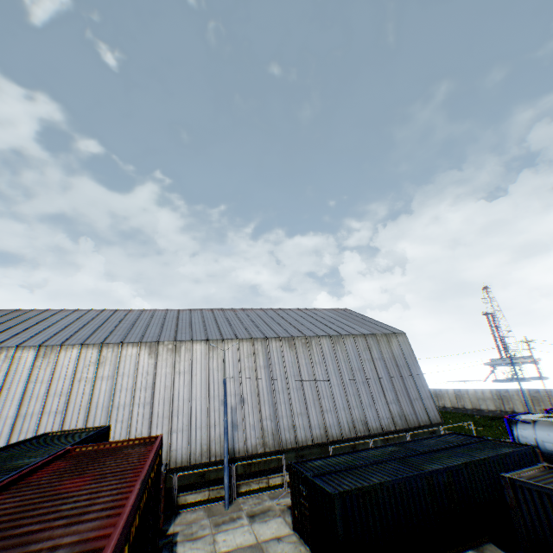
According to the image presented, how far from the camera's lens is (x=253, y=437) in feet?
74.2

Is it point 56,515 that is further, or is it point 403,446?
point 403,446

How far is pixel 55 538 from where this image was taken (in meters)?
3.13

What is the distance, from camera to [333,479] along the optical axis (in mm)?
12570

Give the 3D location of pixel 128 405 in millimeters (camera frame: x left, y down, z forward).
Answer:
(11506, 10030, 21469)

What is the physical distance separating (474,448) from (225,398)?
1531 cm

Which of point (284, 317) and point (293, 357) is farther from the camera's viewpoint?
point (284, 317)

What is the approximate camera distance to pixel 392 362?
30.4m

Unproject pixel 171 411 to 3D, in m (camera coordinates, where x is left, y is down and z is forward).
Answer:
(8.37, 10.78, 22.05)

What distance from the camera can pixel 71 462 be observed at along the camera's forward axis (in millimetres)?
6629

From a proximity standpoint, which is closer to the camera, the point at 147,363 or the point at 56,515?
the point at 56,515

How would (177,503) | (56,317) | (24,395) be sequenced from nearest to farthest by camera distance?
(177,503)
(24,395)
(56,317)

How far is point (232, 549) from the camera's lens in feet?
43.3

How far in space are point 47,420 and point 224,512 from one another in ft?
45.9

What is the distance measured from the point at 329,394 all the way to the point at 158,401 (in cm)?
1521

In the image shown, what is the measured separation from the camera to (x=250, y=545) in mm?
13336

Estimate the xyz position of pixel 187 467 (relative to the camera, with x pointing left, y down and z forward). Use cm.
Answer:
(652, 1409, 2036)

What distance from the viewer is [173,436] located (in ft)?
69.4

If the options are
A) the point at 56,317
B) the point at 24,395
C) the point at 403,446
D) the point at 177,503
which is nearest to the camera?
the point at 403,446

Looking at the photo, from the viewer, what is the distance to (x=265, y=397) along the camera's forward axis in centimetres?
2467

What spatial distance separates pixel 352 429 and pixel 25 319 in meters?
34.3

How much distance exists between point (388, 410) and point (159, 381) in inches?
851

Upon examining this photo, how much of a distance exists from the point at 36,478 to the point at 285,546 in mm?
12525
